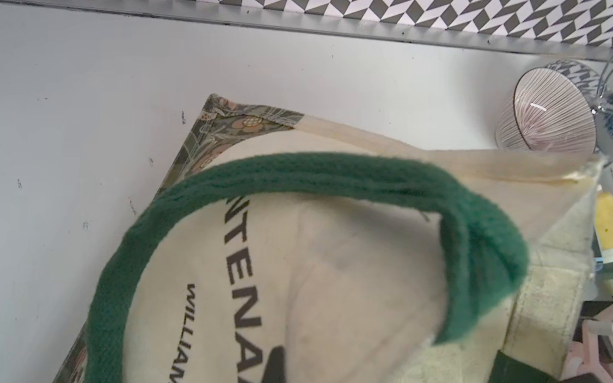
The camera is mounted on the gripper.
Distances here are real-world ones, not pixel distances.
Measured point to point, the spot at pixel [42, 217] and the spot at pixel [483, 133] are 21 inches apart.
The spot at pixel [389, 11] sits 19 inches from the camera.
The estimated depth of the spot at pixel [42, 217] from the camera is 11 inches.
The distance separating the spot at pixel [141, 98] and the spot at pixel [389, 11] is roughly 13 inches.
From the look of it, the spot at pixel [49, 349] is 11 inches from the camera.
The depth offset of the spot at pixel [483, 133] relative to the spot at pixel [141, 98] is 7 inches.
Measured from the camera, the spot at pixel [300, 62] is 17 inches away.
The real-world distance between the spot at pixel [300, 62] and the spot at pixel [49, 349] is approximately 15 inches.
